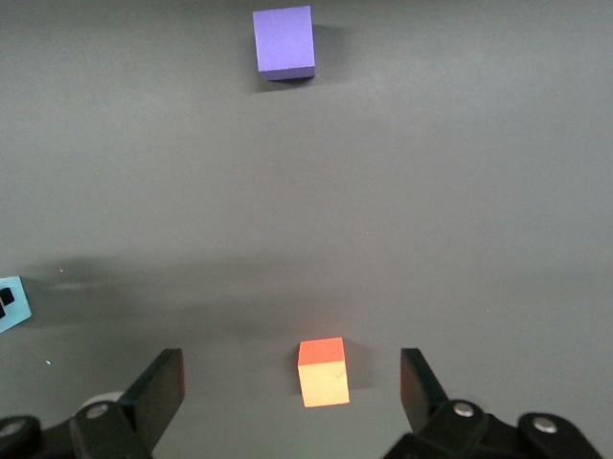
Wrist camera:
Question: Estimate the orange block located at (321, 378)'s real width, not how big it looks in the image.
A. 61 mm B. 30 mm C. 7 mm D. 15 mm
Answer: A

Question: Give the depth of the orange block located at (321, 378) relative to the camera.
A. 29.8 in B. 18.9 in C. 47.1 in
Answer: B

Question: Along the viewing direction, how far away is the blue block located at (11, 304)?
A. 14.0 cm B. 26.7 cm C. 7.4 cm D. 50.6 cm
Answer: D

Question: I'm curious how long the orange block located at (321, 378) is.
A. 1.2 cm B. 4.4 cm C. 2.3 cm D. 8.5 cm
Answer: D

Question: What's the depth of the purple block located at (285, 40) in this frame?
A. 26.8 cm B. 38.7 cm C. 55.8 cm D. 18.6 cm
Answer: B

